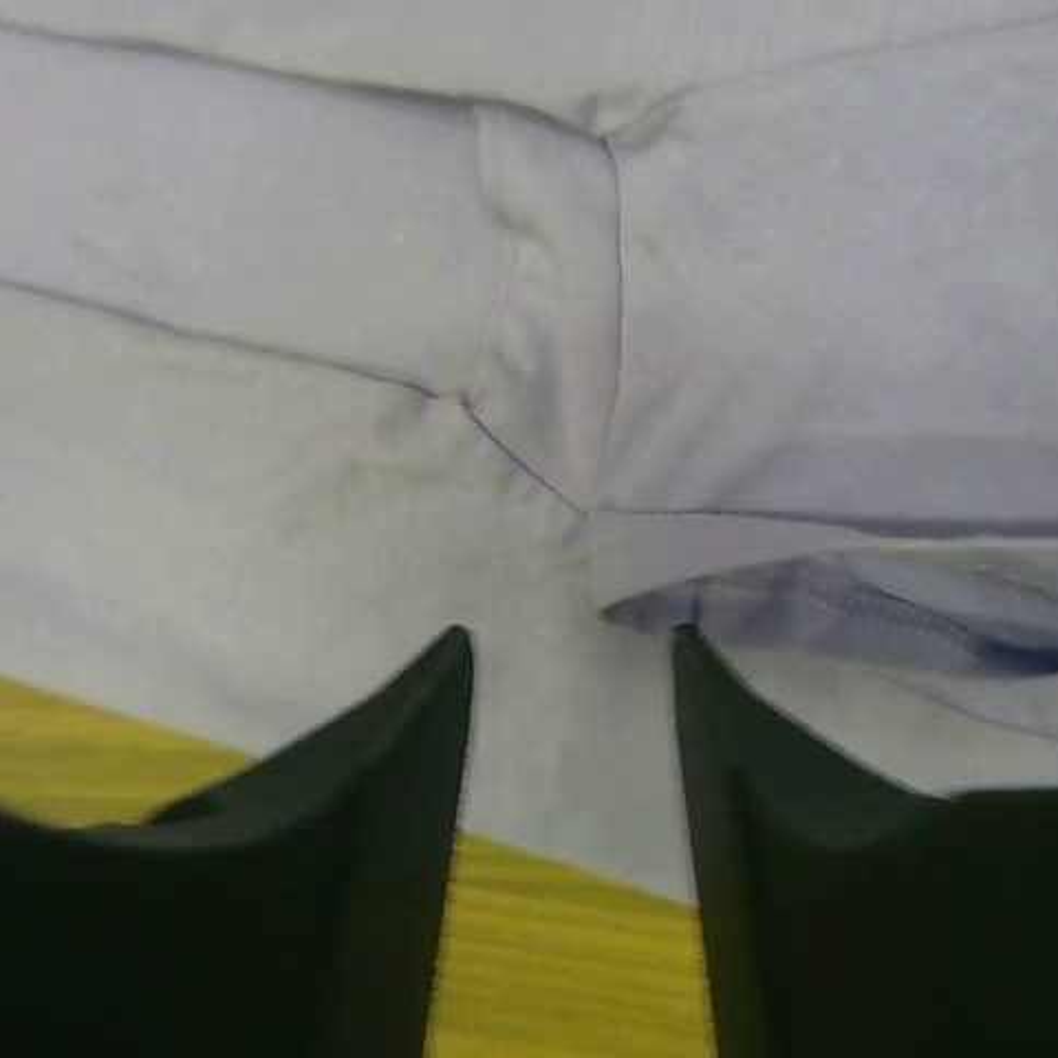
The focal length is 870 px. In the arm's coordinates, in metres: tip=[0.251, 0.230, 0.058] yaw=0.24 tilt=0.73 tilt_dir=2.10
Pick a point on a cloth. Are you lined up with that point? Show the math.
Cloth: at (858, 336)
Going straight down, the gripper lands at: (614, 599)
Offset right in the picture ≈ 0.047 m
Offset up in the picture ≈ 0.053 m
Picture right, in the arm's axes = (cos(yaw), sin(yaw)) = (cos(0.24), sin(0.24)) = (0.971, 0.238)
Picture up, in the arm's axes = (-sin(yaw), cos(yaw)) = (-0.238, 0.971)
Move = offset right × picture right + offset up × picture up = 0.047 × (0.971, 0.238) + 0.053 × (-0.238, 0.971) = (0.033, 0.063) m
New position = tip + move = (0.251, 0.230) + (0.033, 0.063) = (0.284, 0.293) m
Length of the move = √(0.033² + 0.063²) = 0.071 m
Lined up (within 0.02 m)? 0.071 ≥ 0.02, so no
